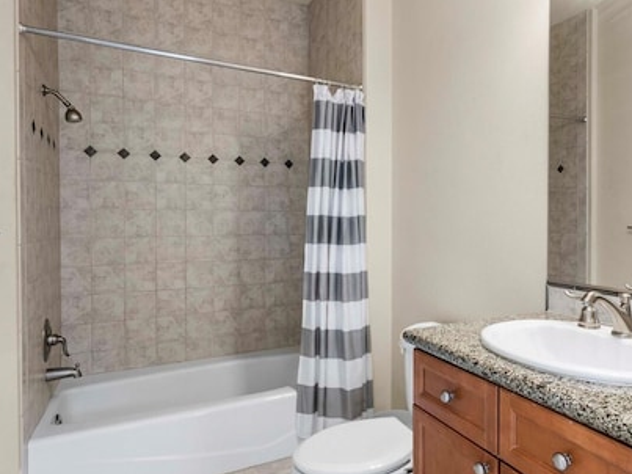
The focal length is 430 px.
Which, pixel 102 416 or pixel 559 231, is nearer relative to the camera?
pixel 559 231

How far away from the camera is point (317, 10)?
3014 mm

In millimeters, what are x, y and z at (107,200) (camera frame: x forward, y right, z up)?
(2810, -1200, 221)

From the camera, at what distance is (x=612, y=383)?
0.71 metres

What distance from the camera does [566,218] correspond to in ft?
4.26

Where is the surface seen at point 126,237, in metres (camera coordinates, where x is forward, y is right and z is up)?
(2.85, -1.11, 0.00)

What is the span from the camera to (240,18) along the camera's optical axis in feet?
9.95

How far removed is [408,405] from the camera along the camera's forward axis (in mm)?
1897

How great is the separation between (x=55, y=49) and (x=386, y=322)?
7.71ft

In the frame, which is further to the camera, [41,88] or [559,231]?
[41,88]

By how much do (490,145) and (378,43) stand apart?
3.46 ft

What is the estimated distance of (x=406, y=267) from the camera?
225cm

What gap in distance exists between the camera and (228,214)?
119 inches

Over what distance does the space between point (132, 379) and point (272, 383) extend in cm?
82

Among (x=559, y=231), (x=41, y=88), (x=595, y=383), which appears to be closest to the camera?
(x=595, y=383)

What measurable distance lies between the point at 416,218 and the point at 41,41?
76.7 inches

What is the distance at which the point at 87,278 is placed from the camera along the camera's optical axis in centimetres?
279

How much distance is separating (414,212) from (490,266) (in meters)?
0.61

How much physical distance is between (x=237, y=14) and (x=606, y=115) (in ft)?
8.38

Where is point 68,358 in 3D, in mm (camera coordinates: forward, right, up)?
(2744, -1370, -688)

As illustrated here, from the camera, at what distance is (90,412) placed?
2597 millimetres

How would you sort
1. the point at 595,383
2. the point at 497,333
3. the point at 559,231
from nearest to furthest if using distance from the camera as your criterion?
the point at 595,383, the point at 497,333, the point at 559,231

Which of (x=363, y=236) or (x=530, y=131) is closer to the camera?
(x=530, y=131)
